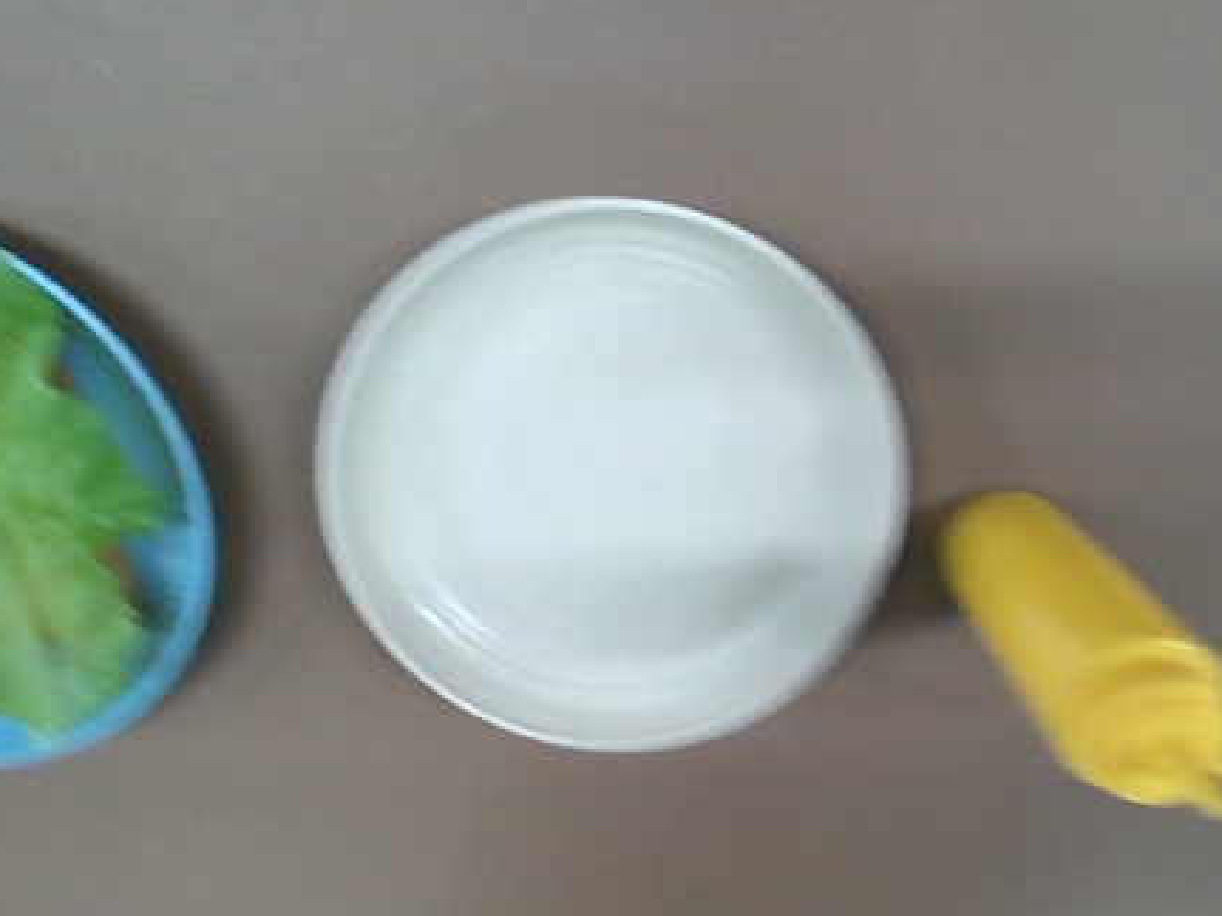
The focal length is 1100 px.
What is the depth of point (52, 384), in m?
0.35
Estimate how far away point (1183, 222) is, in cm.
37.7
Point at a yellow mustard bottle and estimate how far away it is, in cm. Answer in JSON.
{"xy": [1135, 701], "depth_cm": 28.5}
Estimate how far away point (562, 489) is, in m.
0.40
